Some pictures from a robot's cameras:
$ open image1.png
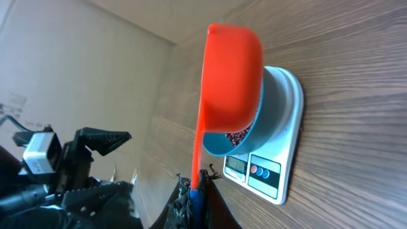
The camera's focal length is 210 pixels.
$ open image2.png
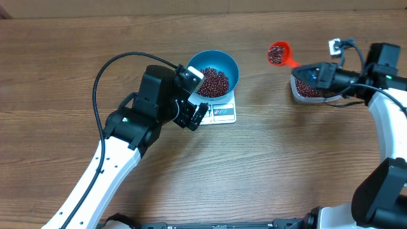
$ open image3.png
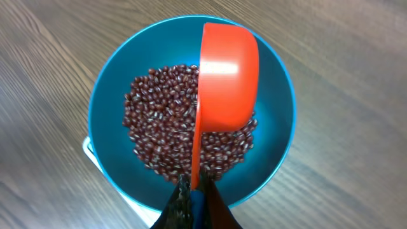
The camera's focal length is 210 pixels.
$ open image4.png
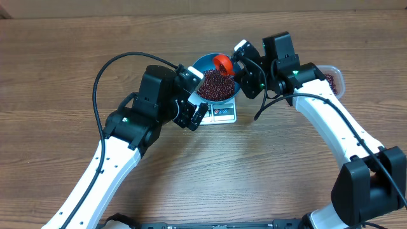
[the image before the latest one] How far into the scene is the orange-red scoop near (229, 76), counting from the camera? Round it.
4 inches

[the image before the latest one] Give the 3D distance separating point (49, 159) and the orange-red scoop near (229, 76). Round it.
11 inches

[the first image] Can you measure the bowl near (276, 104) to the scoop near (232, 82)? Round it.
8 inches

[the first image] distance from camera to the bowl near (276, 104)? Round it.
11 inches

